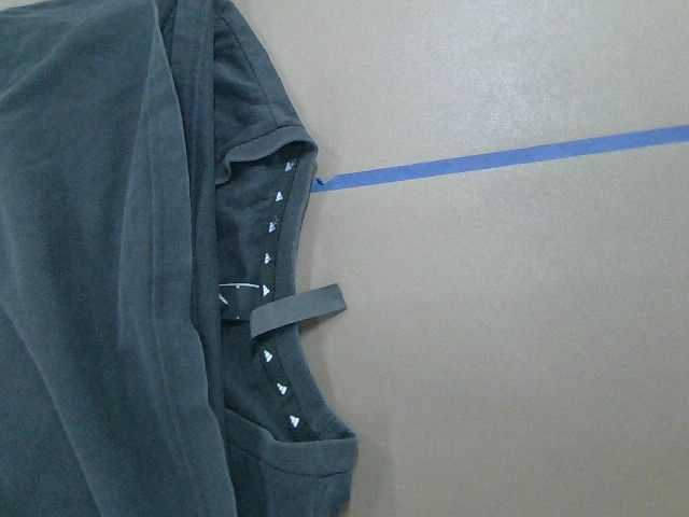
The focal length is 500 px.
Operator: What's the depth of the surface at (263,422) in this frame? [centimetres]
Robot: 26.5 centimetres.
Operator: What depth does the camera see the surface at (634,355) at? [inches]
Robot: 9.9 inches.
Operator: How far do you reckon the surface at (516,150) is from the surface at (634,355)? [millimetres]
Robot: 130 millimetres.
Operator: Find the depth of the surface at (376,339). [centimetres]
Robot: 27.6 centimetres.
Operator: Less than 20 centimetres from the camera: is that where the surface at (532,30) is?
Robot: Nope.
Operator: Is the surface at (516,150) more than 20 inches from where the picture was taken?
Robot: Nope.
